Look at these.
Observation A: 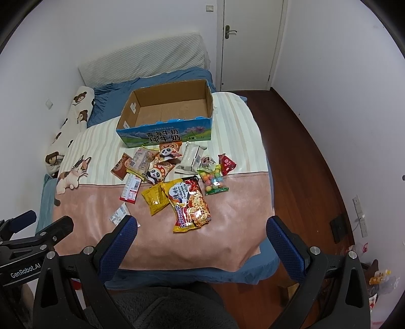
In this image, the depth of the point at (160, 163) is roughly twenty-two inches.
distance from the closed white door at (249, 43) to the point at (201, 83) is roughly sixty-four inches
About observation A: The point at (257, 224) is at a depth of eighteen inches.
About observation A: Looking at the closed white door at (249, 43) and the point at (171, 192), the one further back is the closed white door at (249, 43).
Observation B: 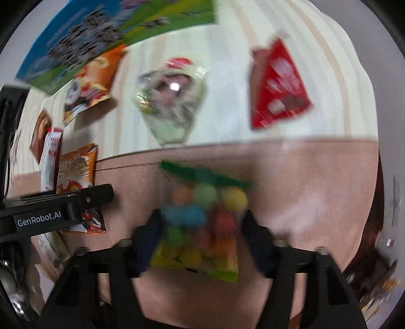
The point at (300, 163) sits four inches from the camera.
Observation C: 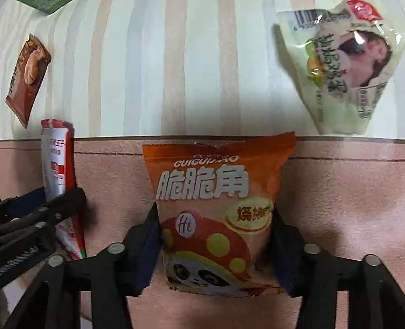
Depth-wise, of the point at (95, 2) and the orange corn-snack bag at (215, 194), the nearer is the orange corn-snack bag at (215, 194).
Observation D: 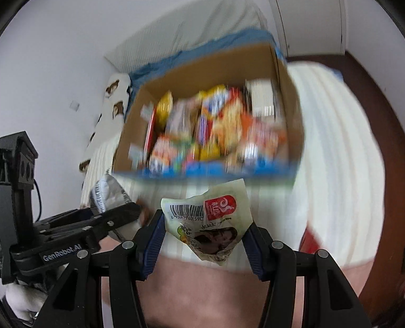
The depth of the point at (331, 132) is eight inches.
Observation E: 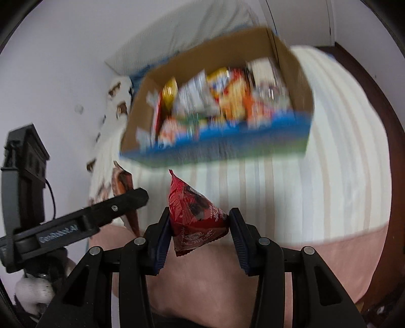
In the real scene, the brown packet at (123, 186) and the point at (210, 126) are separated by eight inches, point to point.
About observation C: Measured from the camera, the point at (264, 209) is three inches away.
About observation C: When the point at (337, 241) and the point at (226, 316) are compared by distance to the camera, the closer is the point at (337, 241).
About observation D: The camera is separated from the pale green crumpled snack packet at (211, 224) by four inches.
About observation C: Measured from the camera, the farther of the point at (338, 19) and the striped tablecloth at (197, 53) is the striped tablecloth at (197, 53).
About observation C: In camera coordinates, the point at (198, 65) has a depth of four inches.
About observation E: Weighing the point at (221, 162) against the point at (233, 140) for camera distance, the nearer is the point at (233, 140).
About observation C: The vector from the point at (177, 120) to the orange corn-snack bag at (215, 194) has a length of two inches.
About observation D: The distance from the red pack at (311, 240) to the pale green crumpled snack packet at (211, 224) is eight inches.
